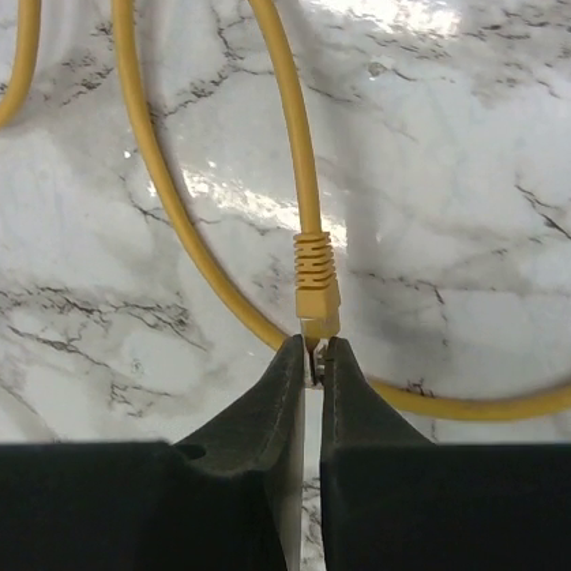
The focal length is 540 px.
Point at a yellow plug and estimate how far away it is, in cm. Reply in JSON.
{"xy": [316, 285], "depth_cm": 14.2}
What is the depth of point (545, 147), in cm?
14.2
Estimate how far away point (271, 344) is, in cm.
18.0
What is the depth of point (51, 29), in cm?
17.2
